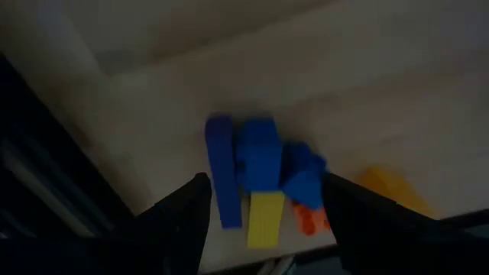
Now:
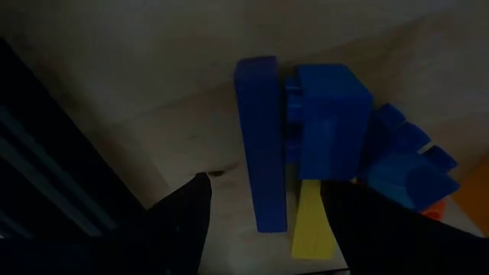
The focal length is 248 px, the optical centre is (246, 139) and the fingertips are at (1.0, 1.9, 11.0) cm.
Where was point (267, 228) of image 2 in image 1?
[229, 224]
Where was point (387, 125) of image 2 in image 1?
[296, 158]
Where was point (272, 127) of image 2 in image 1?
[226, 162]
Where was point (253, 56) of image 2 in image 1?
[216, 116]
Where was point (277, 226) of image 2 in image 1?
[235, 223]
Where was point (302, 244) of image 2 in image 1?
[254, 236]
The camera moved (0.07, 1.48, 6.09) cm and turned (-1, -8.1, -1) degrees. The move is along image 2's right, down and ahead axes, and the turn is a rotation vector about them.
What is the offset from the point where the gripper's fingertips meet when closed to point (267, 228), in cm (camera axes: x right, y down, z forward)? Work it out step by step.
Same point in image 1: (229, 224)
Lens distortion: small, but the shift is too small to rely on once the turn is undone
Depth by eye ≈ 12.5 cm
Right of the camera = (x - centre x) * depth / focal length = (267 - 246) * 12.5 / 248 = 1.1 cm
Down from the camera = (y - centre y) * depth / focal length = (228 - 139) * 12.5 / 248 = 4.5 cm
From the fingertips = (right, down, depth) - fingertips = (1.1, 4.5, 12.5) - (1.0, 1.9, 11.0) = (0.1, 2.6, 1.5) cm
If I closed now, would that point be between the fingertips? no
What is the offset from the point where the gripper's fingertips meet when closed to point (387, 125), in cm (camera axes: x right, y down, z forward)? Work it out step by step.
Same point in image 1: (296, 158)
Lens distortion: small
Without the rotation = (296, 158) rotated by (1, 8.1, 1) degrees = (333, 156)
Shift in x = 333 - 387 = -54 px
Pixels from centre = 333 - 246 = 87 px
Depth = (focal length * move right - pixels from centre * move ahead) / shift = (248 * 0.07 - 87 * 6.09) / (-54) = (17.36 - 529.83) / (-54) = -512.47 / (-54) = 9.5 cm
Right of the camera = (x - centre x) * depth / focal length = (387 - 246) * 9.5 / 248 = 5.4 cm
Down from the camera = (y - centre y) * depth / focal length = (125 - 139) * 9.5 / 248 = -0.5 cm
From the fingertips = (right, down, depth) - fingertips = (5.4, -0.5, 9.5) - (1.0, 1.9, 11.0) = (4.4, -2.4, -1.5) cm
If I closed now, would that point be between the fingertips? no
